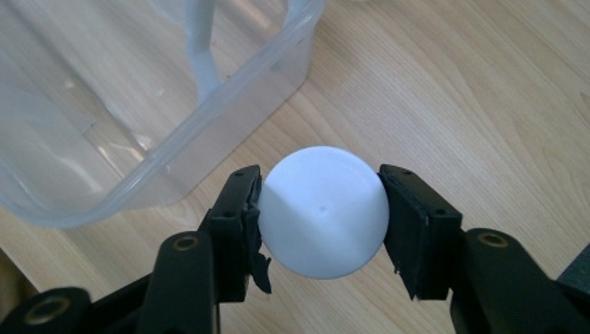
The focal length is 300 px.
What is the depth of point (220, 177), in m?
0.23
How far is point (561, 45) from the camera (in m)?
0.24
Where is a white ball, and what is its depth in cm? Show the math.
Pixel: (322, 202)
Opposite edges: (324, 146), (324, 277)
Span in pixels = 277 - 146 = 131 px
Actual span ≈ 3.8 cm
Depth = focal length · actual span / span in pixels = 300 · 3.8 / 131 = 8.7 cm
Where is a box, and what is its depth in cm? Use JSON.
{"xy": [120, 131], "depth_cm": 23.6}
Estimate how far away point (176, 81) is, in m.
0.24
